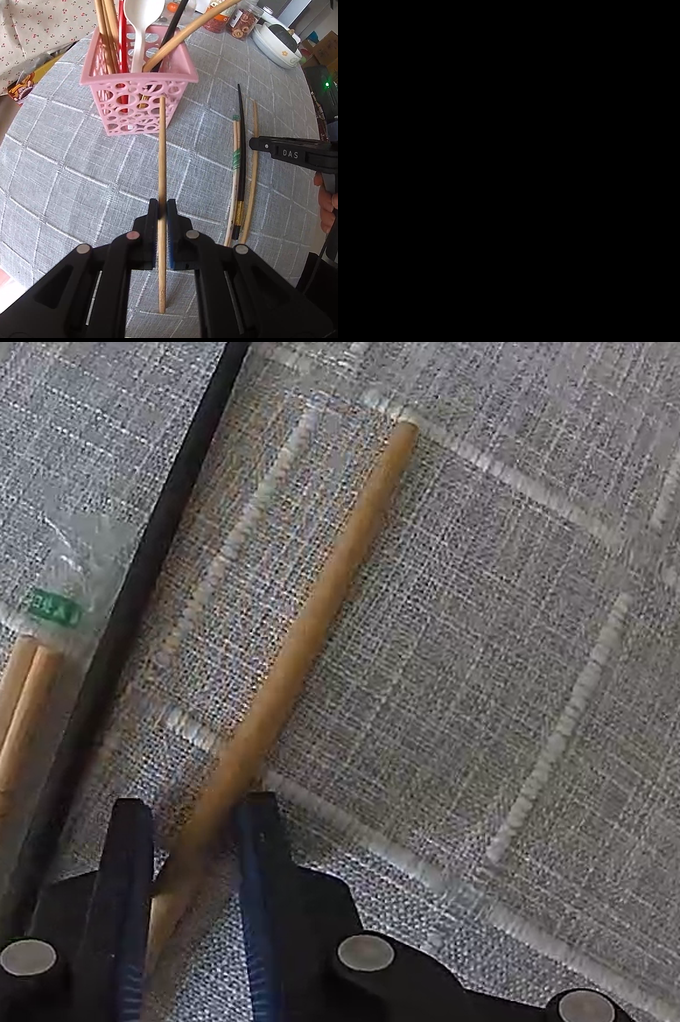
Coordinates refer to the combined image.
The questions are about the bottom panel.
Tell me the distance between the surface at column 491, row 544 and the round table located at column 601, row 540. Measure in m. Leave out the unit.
0.023

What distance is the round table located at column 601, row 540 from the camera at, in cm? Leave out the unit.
13.4

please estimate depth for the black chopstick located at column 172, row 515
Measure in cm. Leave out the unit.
12.7

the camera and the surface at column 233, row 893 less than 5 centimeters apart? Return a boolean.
false

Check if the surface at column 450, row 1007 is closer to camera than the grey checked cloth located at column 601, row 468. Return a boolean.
true

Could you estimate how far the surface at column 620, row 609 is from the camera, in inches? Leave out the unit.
5.2

